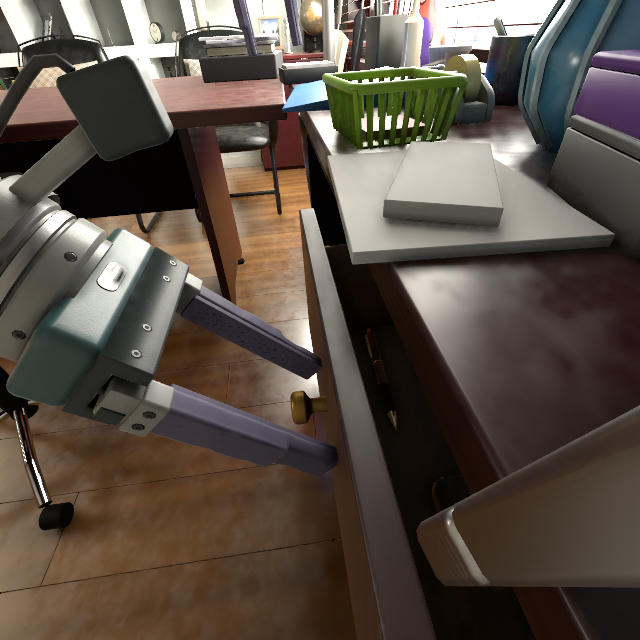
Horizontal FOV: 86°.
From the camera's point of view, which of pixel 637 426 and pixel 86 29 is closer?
pixel 637 426

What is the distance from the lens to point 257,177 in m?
2.665

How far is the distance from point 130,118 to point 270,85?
0.996 metres

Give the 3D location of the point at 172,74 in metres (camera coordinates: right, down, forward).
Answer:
(-1.160, -1.930, 2.679)

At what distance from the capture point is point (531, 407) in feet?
0.389

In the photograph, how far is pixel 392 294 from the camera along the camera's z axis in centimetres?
19.1

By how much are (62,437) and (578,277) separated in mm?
1225

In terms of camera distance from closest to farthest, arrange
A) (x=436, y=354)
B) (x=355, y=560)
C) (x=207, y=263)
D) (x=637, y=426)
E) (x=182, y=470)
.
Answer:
(x=637, y=426) < (x=436, y=354) < (x=355, y=560) < (x=182, y=470) < (x=207, y=263)

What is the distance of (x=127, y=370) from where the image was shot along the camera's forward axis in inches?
4.89

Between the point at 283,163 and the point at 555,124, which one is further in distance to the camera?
the point at 283,163

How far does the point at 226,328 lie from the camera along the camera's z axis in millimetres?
209

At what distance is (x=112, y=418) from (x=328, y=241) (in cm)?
124.2

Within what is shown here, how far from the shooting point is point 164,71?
2661 mm

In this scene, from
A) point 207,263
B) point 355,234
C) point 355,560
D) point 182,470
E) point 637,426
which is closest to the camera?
point 637,426

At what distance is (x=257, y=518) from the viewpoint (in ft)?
2.560

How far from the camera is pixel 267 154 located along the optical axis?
105.03 inches

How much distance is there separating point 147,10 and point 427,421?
3.398 metres

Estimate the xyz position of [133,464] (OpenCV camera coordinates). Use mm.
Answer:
(-490, 380, 895)

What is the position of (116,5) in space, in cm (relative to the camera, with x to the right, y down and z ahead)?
(-143.3, -221.4, 239.8)

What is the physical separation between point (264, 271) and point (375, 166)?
132.8cm

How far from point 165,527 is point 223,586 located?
0.629 feet

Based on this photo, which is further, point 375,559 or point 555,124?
point 555,124

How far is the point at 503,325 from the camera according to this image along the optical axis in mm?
151
